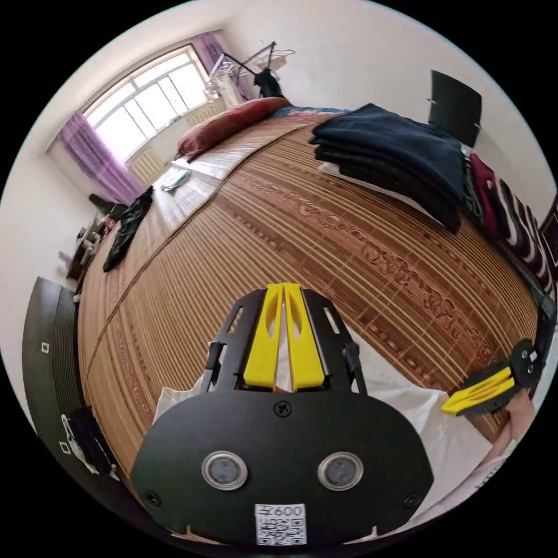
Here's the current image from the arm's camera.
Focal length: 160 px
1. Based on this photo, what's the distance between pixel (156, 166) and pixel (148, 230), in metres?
Close to 3.422 m.
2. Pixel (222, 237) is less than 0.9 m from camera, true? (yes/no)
Yes
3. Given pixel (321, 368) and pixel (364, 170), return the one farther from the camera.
Looks like pixel (364, 170).
